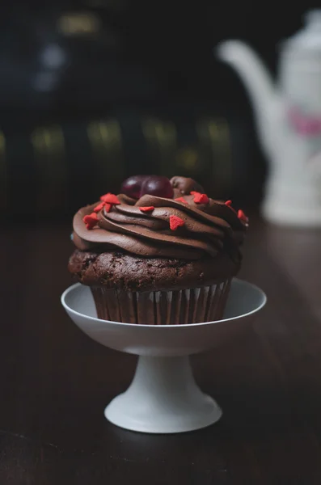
Tell which is farther away: the teapot spout located at <255, 88> or the cupcake liner located at <162, 304>. Answer: the teapot spout
Tell me whether the surface at <313, 290> is closer to the camera than the white cake stand located at <163, 361>. Answer: no
Distance, the stand stem located at <162, 398> to the teapot spout located at <255, 88>? Answer: approximately 45.4 cm
Give the depth of the stand stem located at <162, 398> relative to the camera. Answer: approximately 56.4 cm
What's the 3D distance the cupcake located at <158, 251> to the swirled frosting located at <157, 230>? Answer: approximately 0.9 cm
How far is the swirled frosting located at <157, 230> from where the picture was taken? Answer: approximately 53.4 cm
Compute the depth of the surface at <14, 116> in camera coordinates. Answer: approximately 96.0 cm
